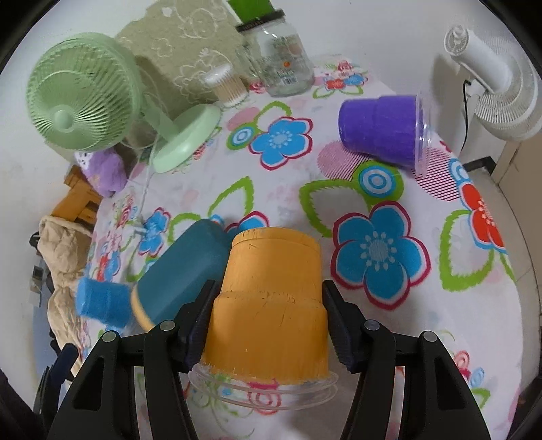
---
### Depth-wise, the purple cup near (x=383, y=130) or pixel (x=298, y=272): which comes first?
Pixel (x=298, y=272), it seems.

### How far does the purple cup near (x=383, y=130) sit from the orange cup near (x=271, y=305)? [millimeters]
roughly 147 mm

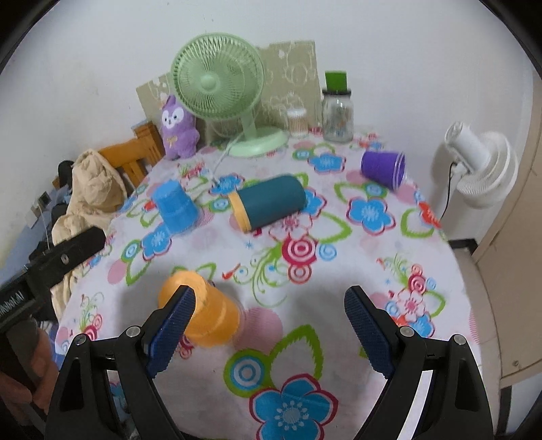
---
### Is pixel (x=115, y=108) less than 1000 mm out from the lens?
Yes

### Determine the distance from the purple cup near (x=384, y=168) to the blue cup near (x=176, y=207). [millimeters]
Looks like 357 mm.

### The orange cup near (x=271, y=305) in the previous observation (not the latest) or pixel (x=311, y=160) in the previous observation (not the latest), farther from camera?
Pixel (x=311, y=160) in the previous observation (not the latest), I'd say.

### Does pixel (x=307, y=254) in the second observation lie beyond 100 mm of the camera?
Yes

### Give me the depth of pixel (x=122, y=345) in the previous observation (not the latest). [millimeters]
Roughly 61 mm.

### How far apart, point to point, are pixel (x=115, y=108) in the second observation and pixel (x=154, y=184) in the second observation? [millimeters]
Estimated: 437 mm.

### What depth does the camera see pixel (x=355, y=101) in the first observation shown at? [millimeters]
It's roughly 148 mm from the lens.

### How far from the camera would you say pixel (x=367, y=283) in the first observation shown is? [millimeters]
Looks like 141 mm.

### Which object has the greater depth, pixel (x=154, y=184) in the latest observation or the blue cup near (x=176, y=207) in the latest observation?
Pixel (x=154, y=184) in the latest observation, by depth.

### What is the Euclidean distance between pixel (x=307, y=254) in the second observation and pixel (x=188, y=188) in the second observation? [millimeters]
It comes to 329 mm.

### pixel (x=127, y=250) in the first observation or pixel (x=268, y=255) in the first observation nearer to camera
pixel (x=268, y=255) in the first observation

